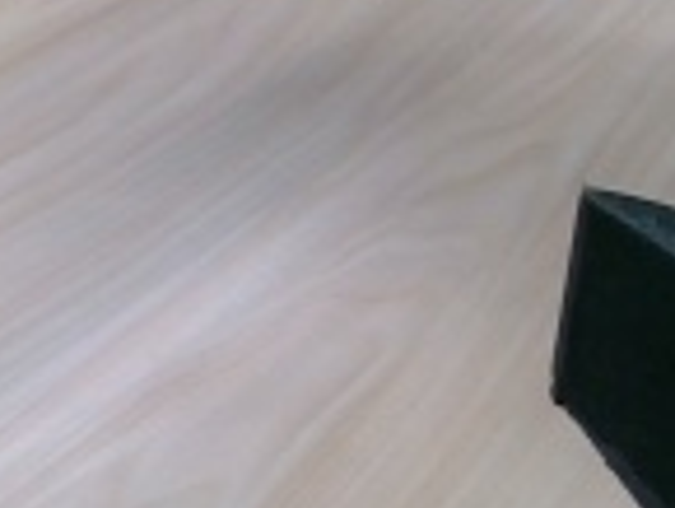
[INFO] point (649,463) compared to point (290,496), nearer: point (649,463)
[INFO] direct distance point (146,300)–point (290,496) (mm): 75
[INFO] point (290,505) distance from lens (mm): 286
[INFO] direct distance point (323,165)–point (67,291) (mm): 108
[INFO] point (25,370) depth from viewpoint (mm): 288
